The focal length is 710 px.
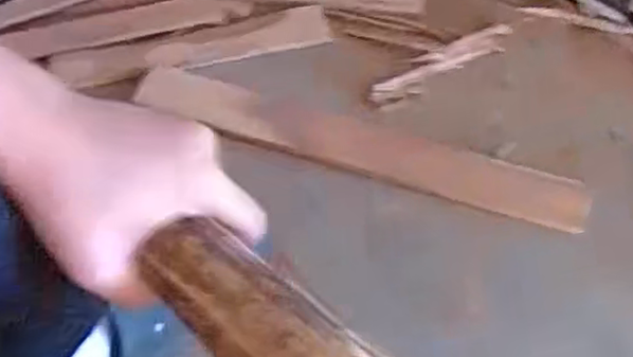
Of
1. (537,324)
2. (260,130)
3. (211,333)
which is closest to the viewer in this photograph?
(211,333)

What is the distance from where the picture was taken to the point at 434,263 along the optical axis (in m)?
0.609

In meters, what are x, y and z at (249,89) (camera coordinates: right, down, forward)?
(-0.061, -0.083, 0.667)

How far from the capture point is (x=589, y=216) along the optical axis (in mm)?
590

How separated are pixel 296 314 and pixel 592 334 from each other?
35.5cm

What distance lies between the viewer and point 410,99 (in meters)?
0.658

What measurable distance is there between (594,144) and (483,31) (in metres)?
0.155

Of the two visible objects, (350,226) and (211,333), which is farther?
(350,226)

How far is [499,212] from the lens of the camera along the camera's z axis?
0.602 metres

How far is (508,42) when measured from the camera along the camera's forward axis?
0.669 metres

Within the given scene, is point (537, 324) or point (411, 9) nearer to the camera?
point (537, 324)

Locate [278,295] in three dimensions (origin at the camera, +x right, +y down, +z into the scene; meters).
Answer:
(-0.016, 0.051, 0.321)

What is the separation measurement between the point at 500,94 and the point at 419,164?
0.343 feet

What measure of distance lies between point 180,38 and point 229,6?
57 mm

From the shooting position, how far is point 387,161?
2.065 ft

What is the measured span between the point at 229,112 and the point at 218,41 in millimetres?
88

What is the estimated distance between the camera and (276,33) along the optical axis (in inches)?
27.49

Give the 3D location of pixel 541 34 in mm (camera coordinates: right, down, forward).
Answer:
(219, -140, 667)

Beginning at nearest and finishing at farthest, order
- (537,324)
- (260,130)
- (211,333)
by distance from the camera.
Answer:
(211,333) < (537,324) < (260,130)

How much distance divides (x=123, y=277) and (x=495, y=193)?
0.353 m

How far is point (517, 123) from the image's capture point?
630 millimetres

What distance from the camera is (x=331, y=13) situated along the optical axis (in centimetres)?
70.1

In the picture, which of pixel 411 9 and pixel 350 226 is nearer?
pixel 350 226
